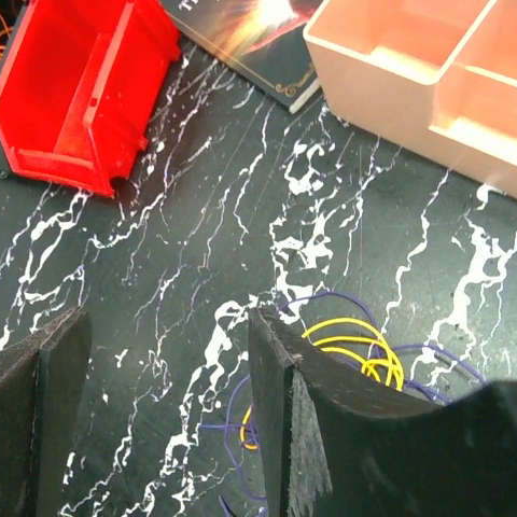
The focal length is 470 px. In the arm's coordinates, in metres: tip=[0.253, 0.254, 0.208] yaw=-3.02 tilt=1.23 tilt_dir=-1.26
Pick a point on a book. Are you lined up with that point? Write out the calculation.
Book: pixel (248, 31)
Going straight down, the gripper lands at: (307, 367)
Offset right in the image ≈ -0.022 m
Offset up in the image ≈ 0.275 m
Image right, in the arm's axes = (cos(yaw), sin(yaw)) = (cos(-3.02), sin(-3.02)) = (-0.993, -0.121)
Image up, in the arm's axes = (-sin(yaw), cos(yaw)) = (0.121, -0.993)
Move = offset right × image right + offset up × image up = -0.022 × (-0.993, -0.121) + 0.275 × (0.121, -0.993) = (0.055, -0.270) m
Goal = tip + move = (0.253, 0.254) + (0.055, -0.270) = (0.308, -0.016) m
Distance to move = √(0.055² + (-0.270)²) = 0.276 m
Lined up (within 0.02 m)? 0.276 ≥ 0.02, so no
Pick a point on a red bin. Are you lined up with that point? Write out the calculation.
Red bin: pixel (93, 51)
Going straight down, the gripper lands at: (307, 367)
Offset right in the image ≈ -0.186 m
Offset up in the image ≈ 0.320 m
Image right, in the arm's axes = (cos(yaw), sin(yaw)) = (cos(-3.02), sin(-3.02)) = (-0.993, -0.121)
Image up, in the arm's axes = (-sin(yaw), cos(yaw)) = (0.121, -0.993)
Move = offset right × image right + offset up × image up = -0.186 × (-0.993, -0.121) + 0.320 × (0.121, -0.993) = (0.223, -0.295) m
Goal = tip + move = (0.253, 0.254) + (0.223, -0.295) = (0.476, -0.041) m
Distance to move = √(0.223² + (-0.295)²) = 0.370 m
Lined up (within 0.02 m)? 0.370 ≥ 0.02, so no
